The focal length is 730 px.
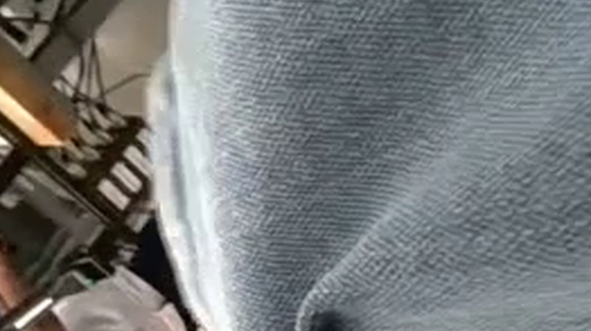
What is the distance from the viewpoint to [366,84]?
0.119 meters

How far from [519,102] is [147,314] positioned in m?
1.574

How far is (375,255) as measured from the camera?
111 mm

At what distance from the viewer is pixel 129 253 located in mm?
1638

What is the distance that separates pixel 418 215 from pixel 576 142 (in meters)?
0.024

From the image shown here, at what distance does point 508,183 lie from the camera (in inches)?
4.26

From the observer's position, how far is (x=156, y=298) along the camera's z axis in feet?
5.349

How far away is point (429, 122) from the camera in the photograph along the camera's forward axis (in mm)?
118

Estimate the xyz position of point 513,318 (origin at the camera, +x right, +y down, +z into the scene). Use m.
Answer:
(0.034, 0.024, 0.115)

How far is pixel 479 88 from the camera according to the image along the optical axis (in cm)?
11.8

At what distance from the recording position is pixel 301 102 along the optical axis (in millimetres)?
120

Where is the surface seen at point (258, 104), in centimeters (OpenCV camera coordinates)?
(-0.6, -1.0, 12.3)

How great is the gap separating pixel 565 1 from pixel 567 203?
3.0 cm

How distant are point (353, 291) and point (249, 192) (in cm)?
2.5

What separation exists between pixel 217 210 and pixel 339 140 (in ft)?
0.077

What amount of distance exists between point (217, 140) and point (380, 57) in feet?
0.098

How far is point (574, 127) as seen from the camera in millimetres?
108

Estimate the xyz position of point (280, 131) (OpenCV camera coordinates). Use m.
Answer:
(-0.003, -0.005, 0.121)
